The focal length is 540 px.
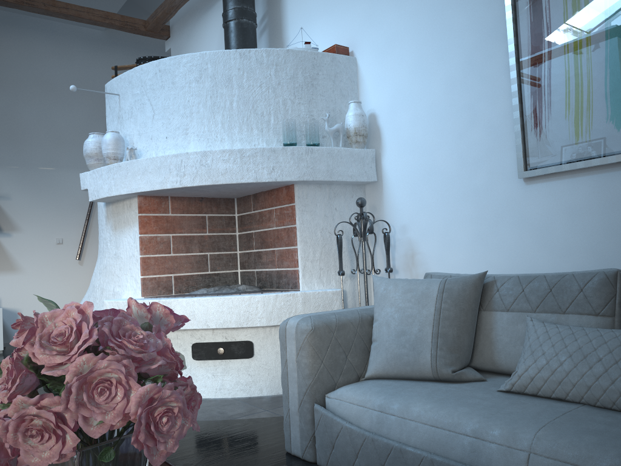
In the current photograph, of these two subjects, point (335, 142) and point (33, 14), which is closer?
point (335, 142)

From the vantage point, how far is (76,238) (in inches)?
283

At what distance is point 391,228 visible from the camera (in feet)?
12.0

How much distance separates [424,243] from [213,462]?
1832mm

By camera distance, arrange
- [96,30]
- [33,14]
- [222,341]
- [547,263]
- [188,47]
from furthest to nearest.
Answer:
[96,30]
[33,14]
[188,47]
[222,341]
[547,263]

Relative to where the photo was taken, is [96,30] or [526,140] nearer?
[526,140]

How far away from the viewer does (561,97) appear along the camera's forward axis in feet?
8.74

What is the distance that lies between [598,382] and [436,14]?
2448mm

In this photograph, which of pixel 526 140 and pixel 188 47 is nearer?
pixel 526 140

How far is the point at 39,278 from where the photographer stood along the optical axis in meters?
6.88

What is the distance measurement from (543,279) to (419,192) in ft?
4.61

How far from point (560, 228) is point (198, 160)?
216 centimetres

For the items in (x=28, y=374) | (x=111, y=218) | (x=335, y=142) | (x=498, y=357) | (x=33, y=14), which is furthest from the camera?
(x=33, y=14)

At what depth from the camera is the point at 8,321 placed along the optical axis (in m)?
6.64

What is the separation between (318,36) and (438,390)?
3.14 metres

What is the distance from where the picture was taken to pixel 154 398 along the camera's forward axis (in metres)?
0.54

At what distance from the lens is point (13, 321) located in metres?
6.66

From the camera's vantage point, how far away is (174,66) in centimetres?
369

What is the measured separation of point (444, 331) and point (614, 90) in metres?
1.38

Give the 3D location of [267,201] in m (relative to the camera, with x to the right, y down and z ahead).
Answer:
(-0.31, -0.23, 3.86)

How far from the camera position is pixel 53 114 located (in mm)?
7122

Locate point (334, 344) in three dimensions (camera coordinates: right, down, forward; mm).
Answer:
(104, 486, 2335)

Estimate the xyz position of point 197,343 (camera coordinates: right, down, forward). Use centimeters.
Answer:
(-74, 72, 352)
